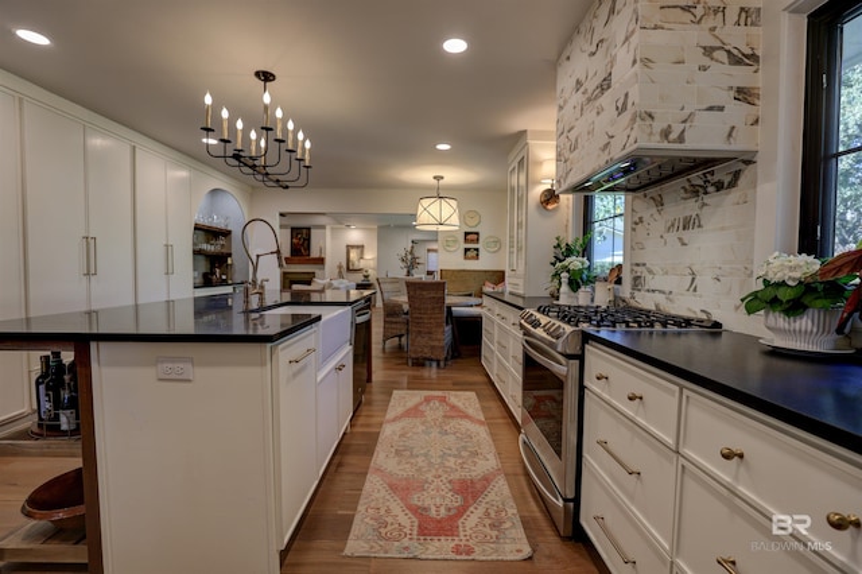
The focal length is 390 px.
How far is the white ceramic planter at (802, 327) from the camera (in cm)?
120.4
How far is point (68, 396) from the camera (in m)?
1.475
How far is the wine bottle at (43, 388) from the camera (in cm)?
146.2
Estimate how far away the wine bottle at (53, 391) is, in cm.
146.7
